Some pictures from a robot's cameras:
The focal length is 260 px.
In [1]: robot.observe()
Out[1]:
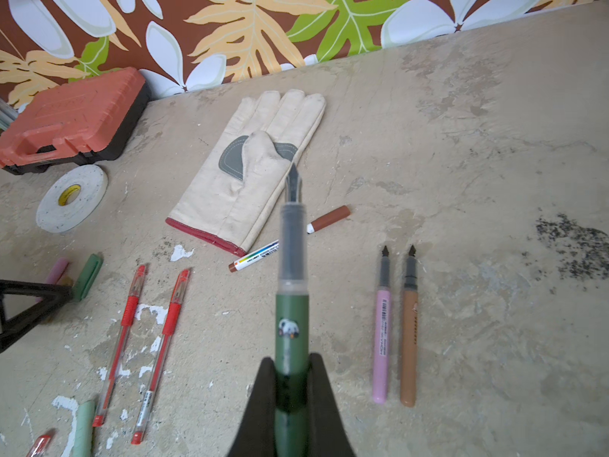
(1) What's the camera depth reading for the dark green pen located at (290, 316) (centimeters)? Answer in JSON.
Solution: {"result_cm": 8.5}
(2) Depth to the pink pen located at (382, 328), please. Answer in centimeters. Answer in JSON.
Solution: {"result_cm": 21.4}
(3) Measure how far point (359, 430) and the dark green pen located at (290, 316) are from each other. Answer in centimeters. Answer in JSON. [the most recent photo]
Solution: {"result_cm": 16.3}
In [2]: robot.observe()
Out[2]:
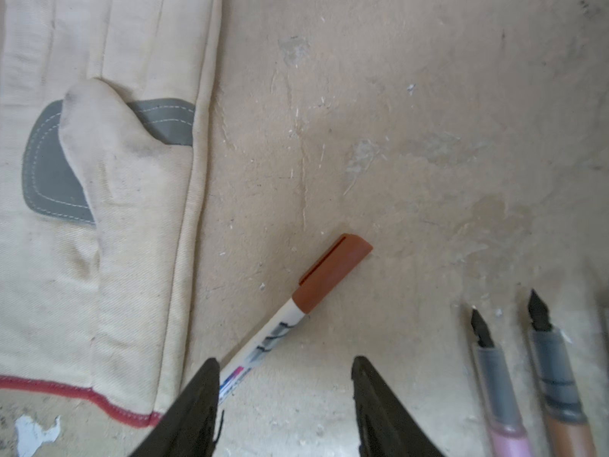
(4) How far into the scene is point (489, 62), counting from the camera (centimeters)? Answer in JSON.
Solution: {"result_cm": 13.2}
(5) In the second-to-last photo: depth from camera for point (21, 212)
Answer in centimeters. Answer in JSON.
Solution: {"result_cm": 40.5}
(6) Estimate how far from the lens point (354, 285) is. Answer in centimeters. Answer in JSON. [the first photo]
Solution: {"result_cm": 24.6}
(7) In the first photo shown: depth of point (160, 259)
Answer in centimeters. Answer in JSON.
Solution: {"result_cm": 30.3}
